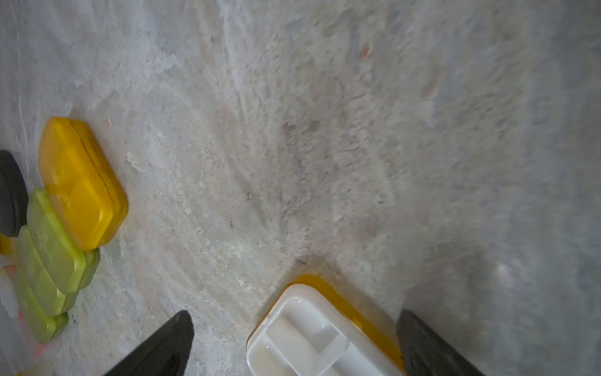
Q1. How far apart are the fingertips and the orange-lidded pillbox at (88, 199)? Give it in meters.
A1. approx. 0.186 m

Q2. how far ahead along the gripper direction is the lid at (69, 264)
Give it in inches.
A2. approx. 3.7 in

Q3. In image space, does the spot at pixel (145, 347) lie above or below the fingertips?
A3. below

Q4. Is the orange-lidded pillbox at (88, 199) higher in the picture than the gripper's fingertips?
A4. yes

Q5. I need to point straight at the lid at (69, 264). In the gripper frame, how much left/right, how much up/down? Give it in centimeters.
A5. 21.8 cm left, 5.7 cm down

